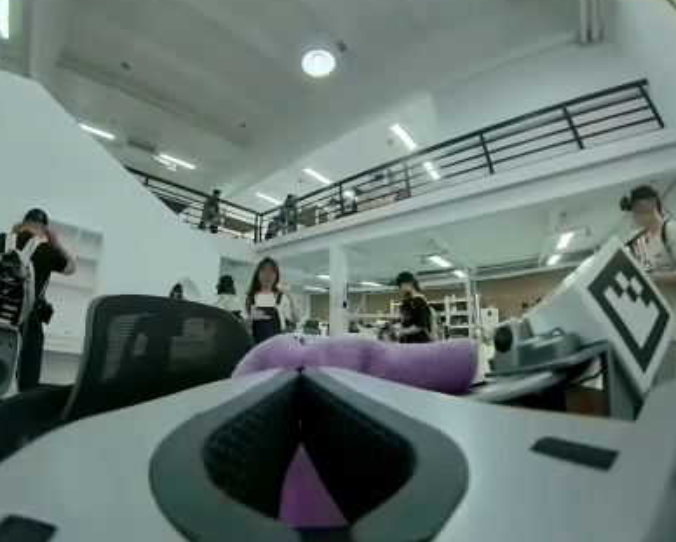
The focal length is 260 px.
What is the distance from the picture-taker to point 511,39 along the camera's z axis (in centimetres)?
309.3

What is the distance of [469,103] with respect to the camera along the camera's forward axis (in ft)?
13.348

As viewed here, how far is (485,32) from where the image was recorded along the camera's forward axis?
3.149 metres

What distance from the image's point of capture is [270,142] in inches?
235.27

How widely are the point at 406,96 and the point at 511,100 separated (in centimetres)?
194.2

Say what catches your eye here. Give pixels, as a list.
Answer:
- cloth [352,361]

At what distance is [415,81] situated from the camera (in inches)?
160.44

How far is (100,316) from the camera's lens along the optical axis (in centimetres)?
23.0

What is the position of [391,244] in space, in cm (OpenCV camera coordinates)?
(90.4, -43.5, 443.2)

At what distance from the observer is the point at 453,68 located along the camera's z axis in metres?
3.708

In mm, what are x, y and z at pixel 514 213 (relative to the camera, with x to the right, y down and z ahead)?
(2288, -689, 3070)

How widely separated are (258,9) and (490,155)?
4.418 metres

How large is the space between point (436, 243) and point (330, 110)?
349.2 centimetres

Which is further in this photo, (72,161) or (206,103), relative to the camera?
(206,103)

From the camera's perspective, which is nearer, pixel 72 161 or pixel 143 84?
pixel 72 161

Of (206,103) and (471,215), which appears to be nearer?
(471,215)

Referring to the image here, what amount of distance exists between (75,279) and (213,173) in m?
6.380

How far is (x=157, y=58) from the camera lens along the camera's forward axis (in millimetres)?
3486
